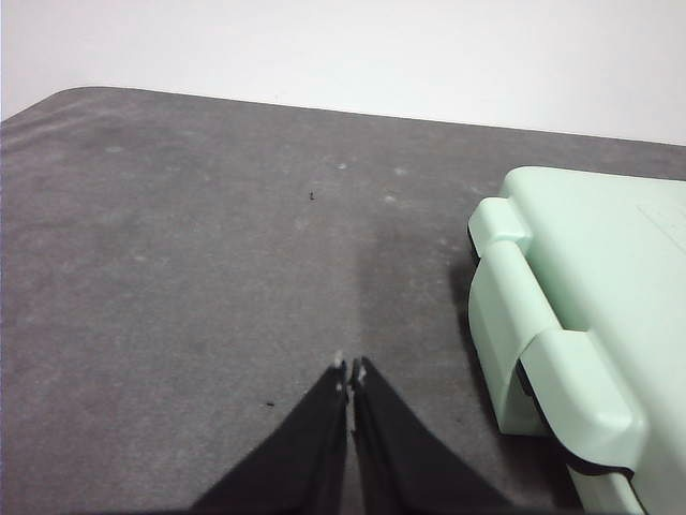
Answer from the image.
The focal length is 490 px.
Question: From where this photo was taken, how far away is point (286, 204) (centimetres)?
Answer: 44.3 centimetres

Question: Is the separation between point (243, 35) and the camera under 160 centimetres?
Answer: Yes

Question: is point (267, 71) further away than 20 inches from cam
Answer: Yes

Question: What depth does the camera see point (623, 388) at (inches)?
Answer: 7.0 inches

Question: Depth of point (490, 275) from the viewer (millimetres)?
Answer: 266 millimetres

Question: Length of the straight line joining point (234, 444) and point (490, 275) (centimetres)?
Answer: 15.8 centimetres

